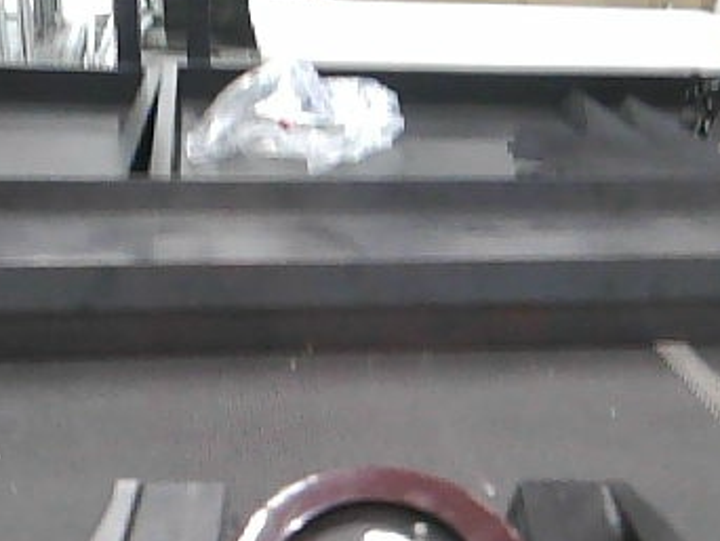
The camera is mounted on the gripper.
Which is further into the scene, the crumpled plastic bag @ column 297, row 118 or the surface at column 672, row 262?
=> The crumpled plastic bag @ column 297, row 118 is the more distant one.
Which is further into the scene, the surface at column 647, row 32 or the surface at column 664, row 213?
=> The surface at column 647, row 32 is the more distant one.
Which is further into the scene, the surface at column 375, row 87 or the surface at column 432, row 287?
=> The surface at column 375, row 87 is the more distant one.
